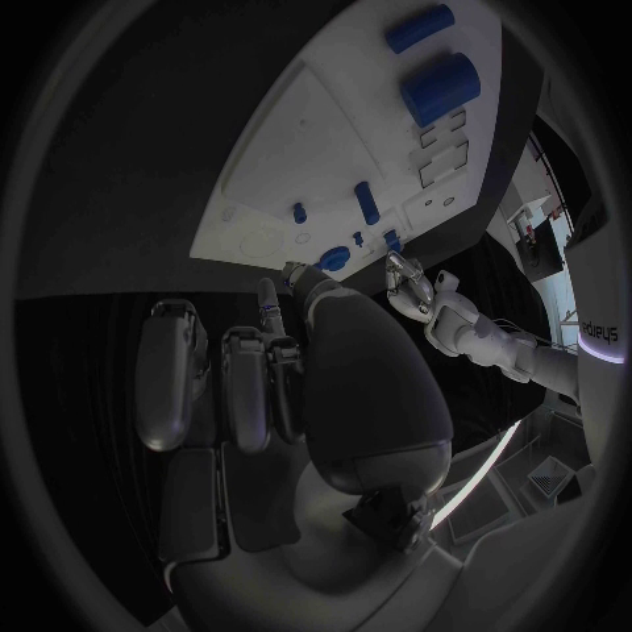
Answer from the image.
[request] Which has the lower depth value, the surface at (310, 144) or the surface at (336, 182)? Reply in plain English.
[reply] From the camera's viewpoint, the closer of the surface at (310, 144) and the surface at (336, 182) is the surface at (310, 144).
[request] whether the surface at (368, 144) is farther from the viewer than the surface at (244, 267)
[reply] No
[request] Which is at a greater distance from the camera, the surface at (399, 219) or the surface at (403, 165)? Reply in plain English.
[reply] Comparing the surface at (399, 219) with the surface at (403, 165), the object at greater depth is the surface at (399, 219).
